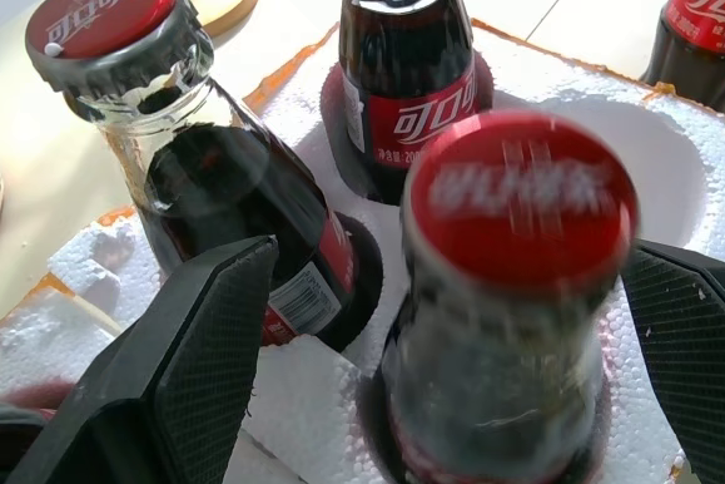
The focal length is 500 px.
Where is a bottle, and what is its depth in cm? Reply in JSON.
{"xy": [118, 40], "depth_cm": 9.0}
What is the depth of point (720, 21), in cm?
20.3
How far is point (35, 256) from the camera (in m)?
0.291
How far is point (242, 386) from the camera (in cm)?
8.2
